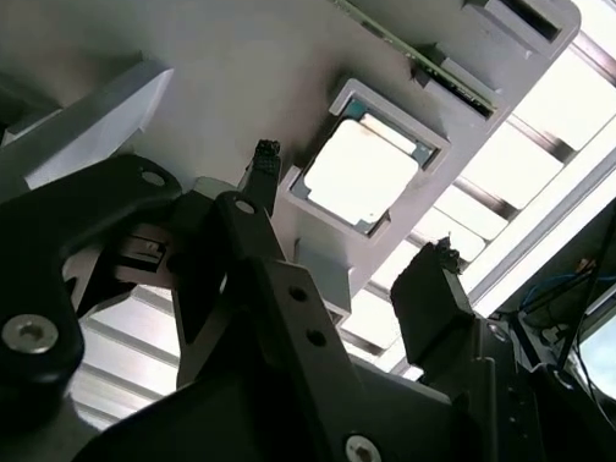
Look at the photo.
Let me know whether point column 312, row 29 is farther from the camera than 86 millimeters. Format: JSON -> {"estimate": true}
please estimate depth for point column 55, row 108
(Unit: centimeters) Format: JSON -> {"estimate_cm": 22.8}
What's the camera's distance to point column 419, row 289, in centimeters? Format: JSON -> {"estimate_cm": 14.4}
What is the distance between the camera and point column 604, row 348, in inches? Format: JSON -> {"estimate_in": 50.0}
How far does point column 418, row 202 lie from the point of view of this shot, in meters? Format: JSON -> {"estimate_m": 0.251}
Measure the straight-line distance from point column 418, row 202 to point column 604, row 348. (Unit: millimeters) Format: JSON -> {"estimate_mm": 1301}
